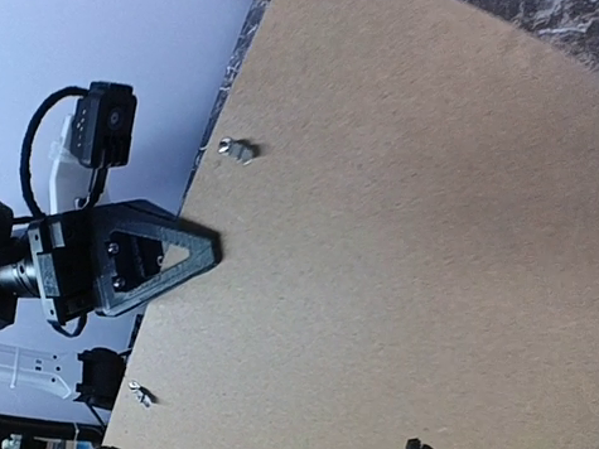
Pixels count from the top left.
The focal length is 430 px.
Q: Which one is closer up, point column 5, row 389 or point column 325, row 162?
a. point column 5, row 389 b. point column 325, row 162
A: b.
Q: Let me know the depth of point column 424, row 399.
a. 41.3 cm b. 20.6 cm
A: b.
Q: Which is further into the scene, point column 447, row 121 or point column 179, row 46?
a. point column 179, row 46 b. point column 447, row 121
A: a.
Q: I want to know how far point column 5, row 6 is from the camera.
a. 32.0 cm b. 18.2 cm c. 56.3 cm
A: c.
